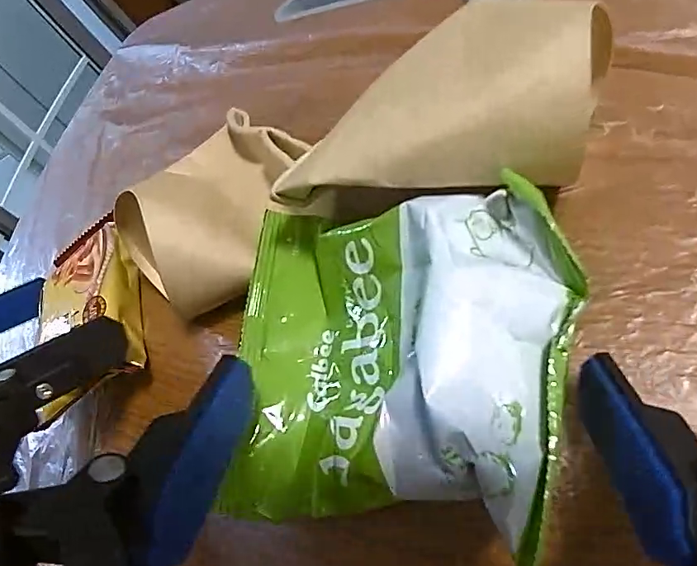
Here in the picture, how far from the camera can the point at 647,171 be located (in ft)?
0.423

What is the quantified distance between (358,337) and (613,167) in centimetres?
9.1

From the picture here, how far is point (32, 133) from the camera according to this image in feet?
2.725

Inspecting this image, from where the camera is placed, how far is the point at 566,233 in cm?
13.5

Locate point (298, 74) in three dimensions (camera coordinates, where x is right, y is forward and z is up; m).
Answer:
(-0.026, 0.229, 0.099)

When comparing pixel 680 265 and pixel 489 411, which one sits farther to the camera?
pixel 680 265

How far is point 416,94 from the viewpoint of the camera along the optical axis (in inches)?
4.81

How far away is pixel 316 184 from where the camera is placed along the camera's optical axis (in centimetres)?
12.8

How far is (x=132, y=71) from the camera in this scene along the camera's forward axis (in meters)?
0.341

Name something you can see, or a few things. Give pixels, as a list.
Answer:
- green snack bag (411, 351)

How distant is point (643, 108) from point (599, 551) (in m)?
0.134

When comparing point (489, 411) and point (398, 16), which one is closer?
point (489, 411)

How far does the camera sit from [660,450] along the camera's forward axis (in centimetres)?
7.2

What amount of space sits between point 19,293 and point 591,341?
0.247 meters

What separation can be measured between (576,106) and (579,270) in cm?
3.7

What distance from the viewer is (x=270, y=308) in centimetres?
15.2

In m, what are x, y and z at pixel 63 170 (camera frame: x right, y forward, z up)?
(-0.214, 0.326, 0.077)

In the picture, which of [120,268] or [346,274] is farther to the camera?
[120,268]
